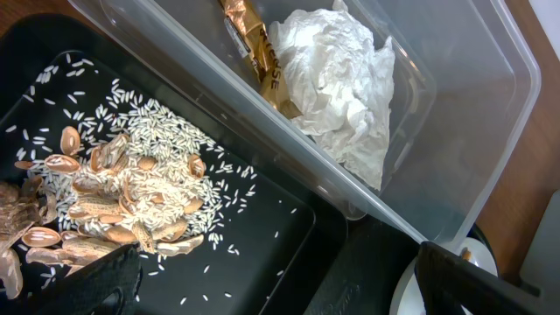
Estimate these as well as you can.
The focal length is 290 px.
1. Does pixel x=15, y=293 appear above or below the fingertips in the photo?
below
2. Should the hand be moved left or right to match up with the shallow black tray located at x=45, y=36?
left
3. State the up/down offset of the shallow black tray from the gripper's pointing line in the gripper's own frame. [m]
up: 0.063
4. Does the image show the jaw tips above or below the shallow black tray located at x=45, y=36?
below
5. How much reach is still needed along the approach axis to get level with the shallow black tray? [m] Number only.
0.118
